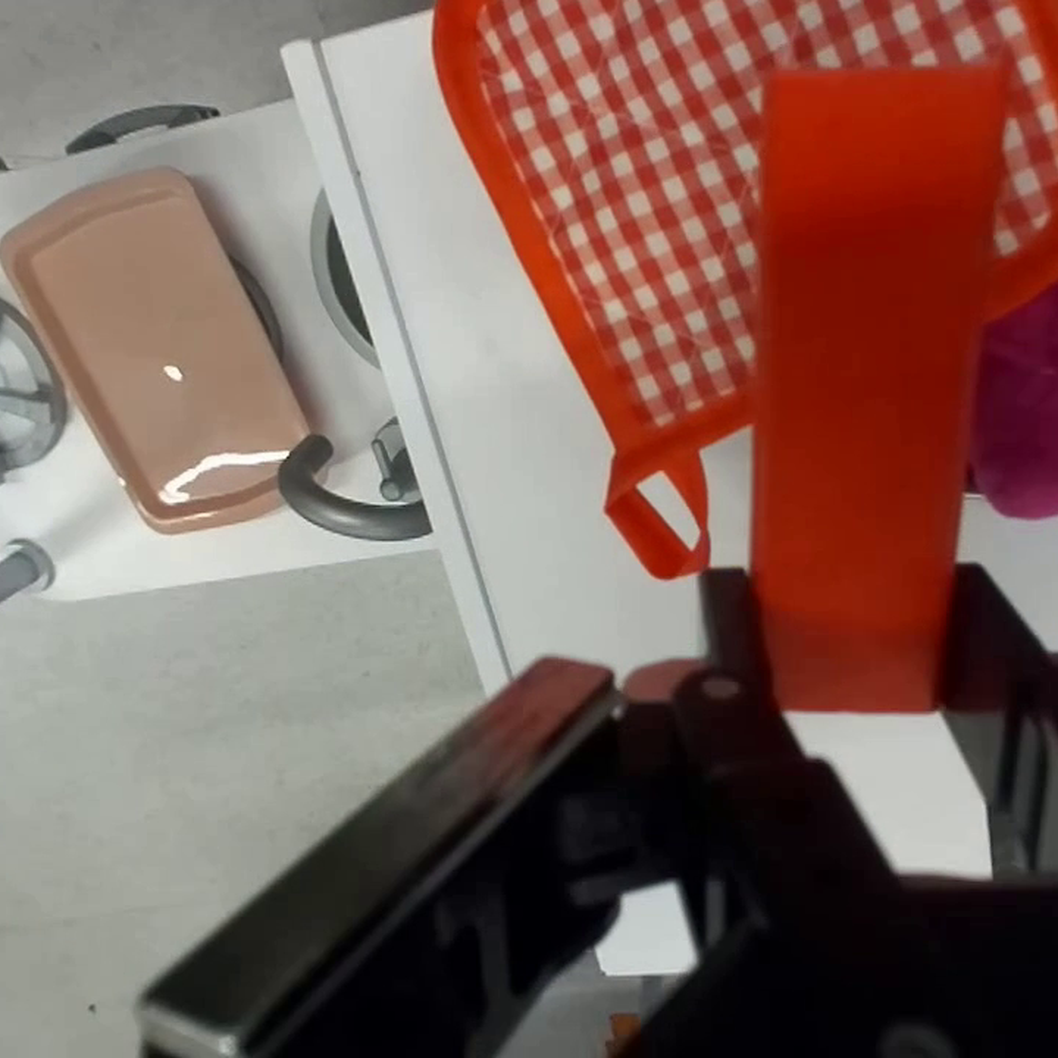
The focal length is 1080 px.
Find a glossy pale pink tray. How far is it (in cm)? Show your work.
Location: (118, 266)
Endpoints: (79, 189), (242, 519)
Apparent span = √((242 − 79)² + (519 − 189)²) = 368 px
Physical span ≈ 22.4 cm
Depth = focal length × physical span ÷ apparent span = 1080 × 22.4 ÷ 368 = 65.7 cm
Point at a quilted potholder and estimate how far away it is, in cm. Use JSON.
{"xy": [601, 90], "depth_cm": 19.7}
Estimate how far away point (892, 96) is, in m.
0.137
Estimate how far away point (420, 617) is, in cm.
129.9
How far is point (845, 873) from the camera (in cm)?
8.8
